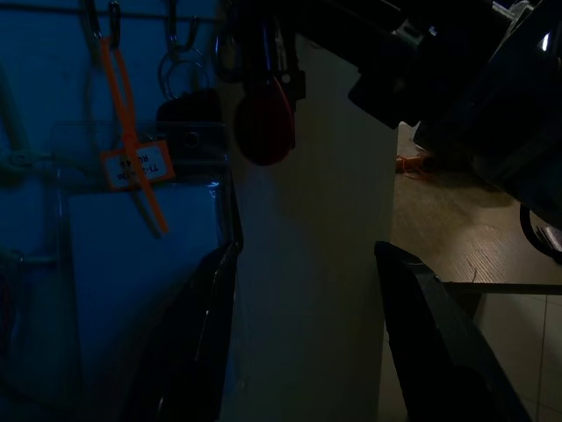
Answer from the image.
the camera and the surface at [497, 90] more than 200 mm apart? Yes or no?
no
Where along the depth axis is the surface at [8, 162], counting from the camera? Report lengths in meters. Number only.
0.111
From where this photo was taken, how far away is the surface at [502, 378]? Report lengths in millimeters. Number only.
62
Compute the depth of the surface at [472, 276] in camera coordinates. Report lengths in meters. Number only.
0.422
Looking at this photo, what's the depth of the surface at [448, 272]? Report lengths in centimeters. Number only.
43.1
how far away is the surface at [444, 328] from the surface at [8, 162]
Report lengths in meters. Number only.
0.134
